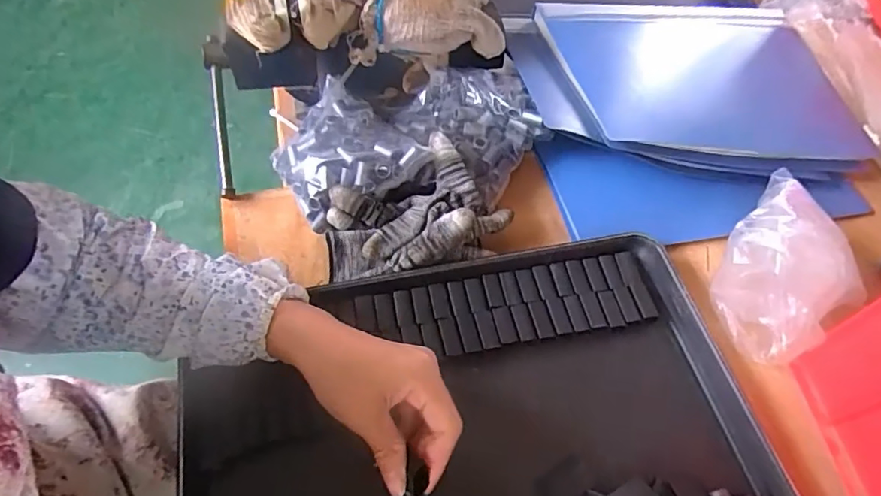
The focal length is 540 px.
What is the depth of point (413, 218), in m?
0.428
